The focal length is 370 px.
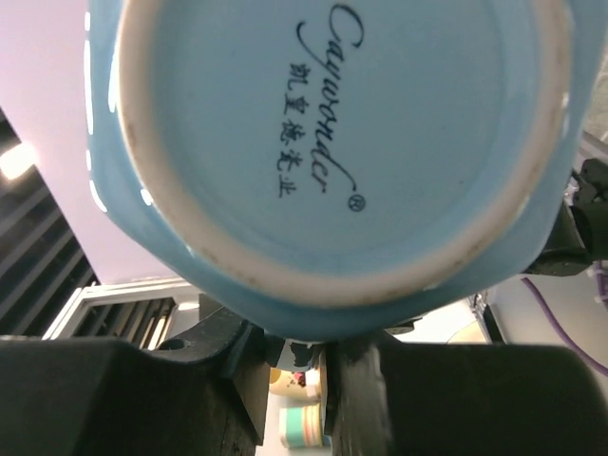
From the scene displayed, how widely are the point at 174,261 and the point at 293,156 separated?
3.2 cm

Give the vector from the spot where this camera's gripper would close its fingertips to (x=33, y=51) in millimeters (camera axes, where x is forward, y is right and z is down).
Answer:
(413, -418, -284)

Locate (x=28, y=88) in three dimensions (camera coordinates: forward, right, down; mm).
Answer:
(597, -458, -223)

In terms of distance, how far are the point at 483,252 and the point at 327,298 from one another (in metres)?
0.034

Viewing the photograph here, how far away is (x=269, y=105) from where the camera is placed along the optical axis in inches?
2.78

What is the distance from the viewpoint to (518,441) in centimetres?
2.9

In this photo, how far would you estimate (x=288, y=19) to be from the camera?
68 millimetres

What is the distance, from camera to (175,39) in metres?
0.068

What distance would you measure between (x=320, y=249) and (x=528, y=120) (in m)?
0.048

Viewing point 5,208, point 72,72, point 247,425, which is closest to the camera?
point 247,425

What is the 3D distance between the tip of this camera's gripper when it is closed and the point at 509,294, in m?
0.738

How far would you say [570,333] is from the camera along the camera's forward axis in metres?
0.546

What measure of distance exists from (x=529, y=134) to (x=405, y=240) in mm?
32

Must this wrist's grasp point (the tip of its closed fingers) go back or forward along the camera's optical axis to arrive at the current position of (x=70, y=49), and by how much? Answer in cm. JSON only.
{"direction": "forward", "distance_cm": 41.0}

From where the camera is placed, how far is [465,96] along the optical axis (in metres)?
0.072

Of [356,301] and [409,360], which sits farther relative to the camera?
[356,301]

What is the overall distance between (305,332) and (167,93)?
0.053 m

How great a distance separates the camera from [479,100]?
7.3 cm

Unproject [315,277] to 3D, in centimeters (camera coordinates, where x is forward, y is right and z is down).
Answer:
(7.2, 0.1, 1.0)

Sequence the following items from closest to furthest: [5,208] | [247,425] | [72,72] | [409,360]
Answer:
[409,360] → [247,425] → [72,72] → [5,208]

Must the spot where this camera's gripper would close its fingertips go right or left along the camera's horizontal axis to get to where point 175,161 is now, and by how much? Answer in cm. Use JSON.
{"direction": "left", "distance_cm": 2.1}

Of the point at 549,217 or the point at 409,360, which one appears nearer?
the point at 409,360

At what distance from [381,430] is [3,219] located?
2537mm

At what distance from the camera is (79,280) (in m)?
2.639

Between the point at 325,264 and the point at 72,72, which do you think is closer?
the point at 325,264

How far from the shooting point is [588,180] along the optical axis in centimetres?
45.1

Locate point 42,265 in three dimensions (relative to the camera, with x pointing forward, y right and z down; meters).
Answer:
(2.395, -1.749, 0.256)
